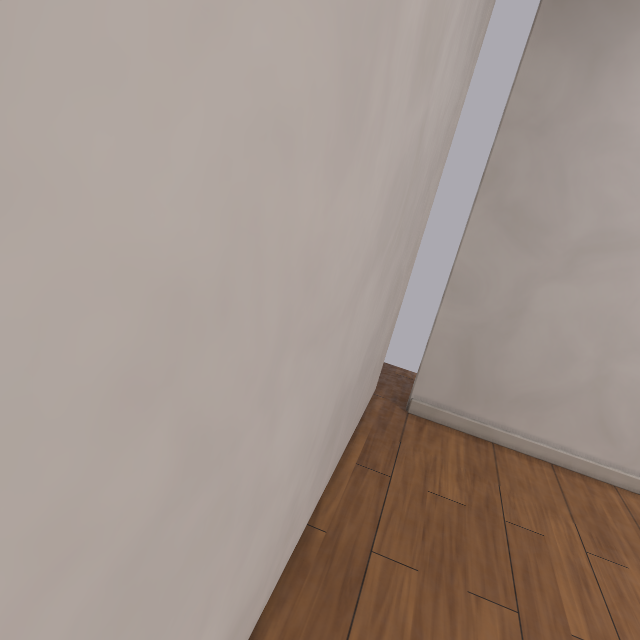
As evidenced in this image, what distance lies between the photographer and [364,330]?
1322 mm

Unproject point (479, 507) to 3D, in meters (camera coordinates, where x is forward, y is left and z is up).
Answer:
(1.811, -0.582, -0.684)

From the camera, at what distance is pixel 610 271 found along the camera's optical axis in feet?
7.017

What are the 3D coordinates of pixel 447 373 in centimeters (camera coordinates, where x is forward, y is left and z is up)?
(240.7, -61.9, -26.0)

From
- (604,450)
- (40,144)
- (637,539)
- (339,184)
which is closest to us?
(40,144)

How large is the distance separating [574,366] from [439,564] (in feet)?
4.055

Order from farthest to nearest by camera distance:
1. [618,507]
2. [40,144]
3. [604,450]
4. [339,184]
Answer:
1. [604,450]
2. [618,507]
3. [339,184]
4. [40,144]

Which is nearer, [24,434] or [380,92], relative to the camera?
[24,434]

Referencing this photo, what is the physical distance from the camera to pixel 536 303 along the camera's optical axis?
2.242m

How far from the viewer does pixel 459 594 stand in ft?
4.458

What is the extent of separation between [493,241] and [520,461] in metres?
1.015

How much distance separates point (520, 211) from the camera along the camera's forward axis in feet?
7.185

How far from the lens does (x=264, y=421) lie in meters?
0.610

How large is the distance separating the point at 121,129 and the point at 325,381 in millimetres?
781

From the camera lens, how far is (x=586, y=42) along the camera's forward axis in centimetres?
201.1

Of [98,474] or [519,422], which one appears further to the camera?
[519,422]

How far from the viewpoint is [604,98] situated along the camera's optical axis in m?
2.029

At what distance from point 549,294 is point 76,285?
90.66 inches

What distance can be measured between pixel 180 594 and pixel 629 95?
7.763 feet

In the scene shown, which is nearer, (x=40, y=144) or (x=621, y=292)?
(x=40, y=144)

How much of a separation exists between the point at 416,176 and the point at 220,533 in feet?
3.547

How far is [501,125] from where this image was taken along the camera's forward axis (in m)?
2.148

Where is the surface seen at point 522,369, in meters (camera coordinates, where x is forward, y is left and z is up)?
(2.310, -0.943, -0.230)
